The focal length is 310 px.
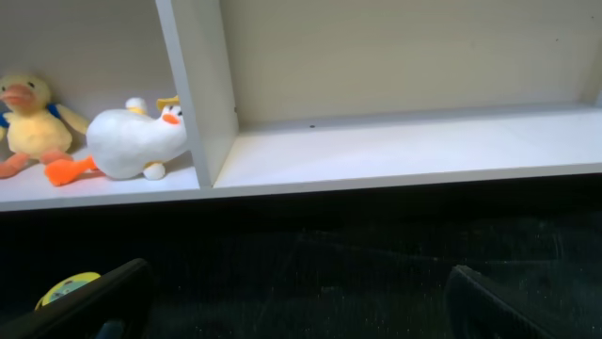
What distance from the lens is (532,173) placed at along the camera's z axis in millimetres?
310

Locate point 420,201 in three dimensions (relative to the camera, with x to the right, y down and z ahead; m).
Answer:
(0.166, 0.039, 0.421)

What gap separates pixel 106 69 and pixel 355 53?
1.160 feet

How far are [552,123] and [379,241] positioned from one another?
286mm

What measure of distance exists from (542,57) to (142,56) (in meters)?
0.576

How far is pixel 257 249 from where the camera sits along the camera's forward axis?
0.363 metres

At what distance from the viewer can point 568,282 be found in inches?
11.31

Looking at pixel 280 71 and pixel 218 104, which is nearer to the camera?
pixel 218 104

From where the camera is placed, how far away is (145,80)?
1.442ft

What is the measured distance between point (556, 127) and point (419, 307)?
307 millimetres

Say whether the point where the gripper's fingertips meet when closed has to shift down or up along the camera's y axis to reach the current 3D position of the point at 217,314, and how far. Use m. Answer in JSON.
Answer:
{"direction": "down", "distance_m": 0.103}

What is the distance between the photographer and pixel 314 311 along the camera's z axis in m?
0.281

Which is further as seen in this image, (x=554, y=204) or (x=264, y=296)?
(x=554, y=204)

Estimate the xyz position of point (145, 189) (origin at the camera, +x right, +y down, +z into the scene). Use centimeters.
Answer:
(-16.1, 1.8, 32.1)

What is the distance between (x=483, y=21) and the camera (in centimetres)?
42.6

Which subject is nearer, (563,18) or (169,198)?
(169,198)

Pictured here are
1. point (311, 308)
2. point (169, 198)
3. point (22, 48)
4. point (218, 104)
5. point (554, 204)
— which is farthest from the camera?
point (22, 48)

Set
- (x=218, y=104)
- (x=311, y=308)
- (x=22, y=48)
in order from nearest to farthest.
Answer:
1. (x=311, y=308)
2. (x=218, y=104)
3. (x=22, y=48)

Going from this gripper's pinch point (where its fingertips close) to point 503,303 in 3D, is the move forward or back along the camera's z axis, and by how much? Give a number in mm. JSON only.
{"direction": "back", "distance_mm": 27}

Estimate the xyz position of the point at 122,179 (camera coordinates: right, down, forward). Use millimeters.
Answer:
(-198, 8, 343)

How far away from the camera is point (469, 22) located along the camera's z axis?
0.427 metres

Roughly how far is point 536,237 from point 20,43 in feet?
2.272

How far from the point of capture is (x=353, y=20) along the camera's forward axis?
1.385 feet

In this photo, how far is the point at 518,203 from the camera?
394 millimetres

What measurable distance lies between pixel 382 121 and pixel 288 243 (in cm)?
22.7

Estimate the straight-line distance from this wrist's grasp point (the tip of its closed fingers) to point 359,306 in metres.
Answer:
0.213

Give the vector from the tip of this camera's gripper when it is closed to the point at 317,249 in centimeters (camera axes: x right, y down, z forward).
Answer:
(2.0, 5.7, 25.5)
